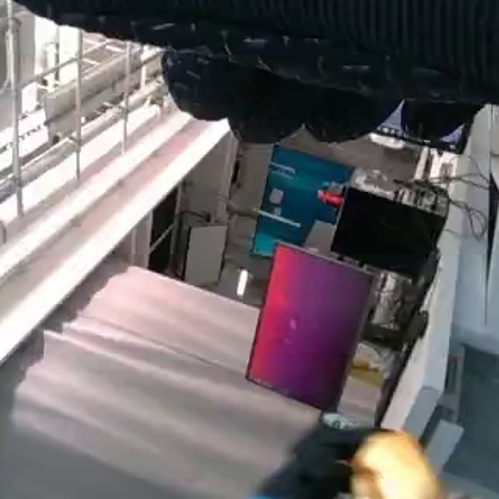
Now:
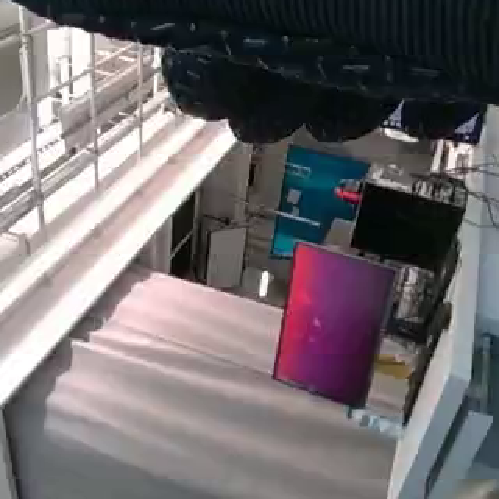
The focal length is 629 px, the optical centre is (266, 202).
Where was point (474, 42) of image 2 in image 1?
on the gripper
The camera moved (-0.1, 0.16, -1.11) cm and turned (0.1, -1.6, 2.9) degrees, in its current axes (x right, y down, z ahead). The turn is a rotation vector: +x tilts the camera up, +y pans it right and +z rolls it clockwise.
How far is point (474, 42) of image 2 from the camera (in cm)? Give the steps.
In image 1: it moves with the camera, so can't triangulate
Depth ~ 6.5 cm
